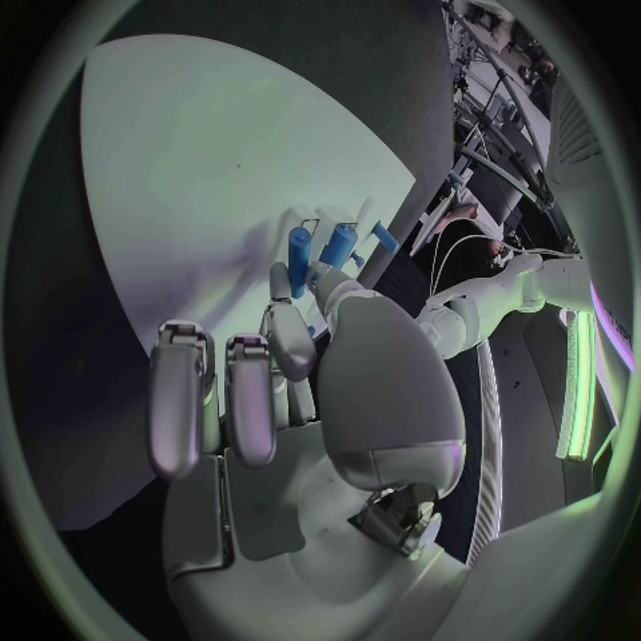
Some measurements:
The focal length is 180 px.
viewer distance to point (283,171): 90 millimeters.
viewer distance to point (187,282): 89 millimeters.
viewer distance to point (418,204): 406 millimeters.
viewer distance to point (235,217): 88 millimeters.
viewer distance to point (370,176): 158 millimeters.
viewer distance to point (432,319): 308 millimeters.
